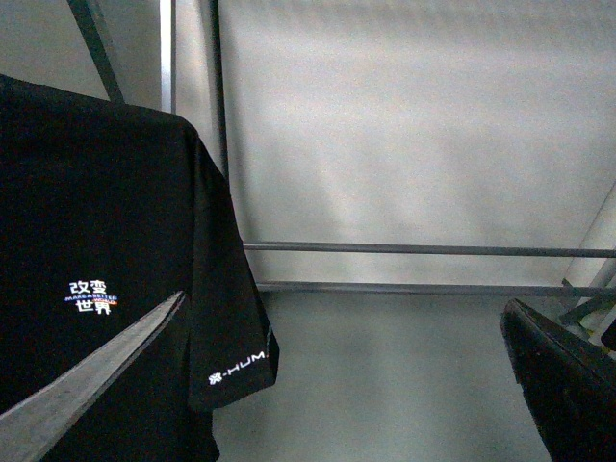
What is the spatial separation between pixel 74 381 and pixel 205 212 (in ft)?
1.026

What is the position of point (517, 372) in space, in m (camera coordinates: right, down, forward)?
(0.051, 0.033, 0.093)

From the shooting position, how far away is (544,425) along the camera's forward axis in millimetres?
83

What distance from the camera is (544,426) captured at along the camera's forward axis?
8.3cm

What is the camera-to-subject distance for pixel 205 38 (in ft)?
4.129

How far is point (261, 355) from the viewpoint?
43.4cm

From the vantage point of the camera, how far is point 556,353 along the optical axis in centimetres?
7.9

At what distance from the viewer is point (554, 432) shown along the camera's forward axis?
0.263 feet

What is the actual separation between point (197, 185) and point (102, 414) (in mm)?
316

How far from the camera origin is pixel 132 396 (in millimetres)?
73

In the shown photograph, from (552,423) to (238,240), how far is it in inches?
13.43

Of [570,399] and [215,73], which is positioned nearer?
[570,399]

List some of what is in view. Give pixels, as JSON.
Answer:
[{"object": "smooth grey floor", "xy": [385, 386]}]

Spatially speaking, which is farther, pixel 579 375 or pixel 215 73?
pixel 215 73

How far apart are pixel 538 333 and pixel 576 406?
0.015 meters

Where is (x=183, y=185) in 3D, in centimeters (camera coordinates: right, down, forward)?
(-11.6, -4.8, 35.7)

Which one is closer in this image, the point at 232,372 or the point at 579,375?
the point at 579,375

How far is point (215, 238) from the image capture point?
1.248ft
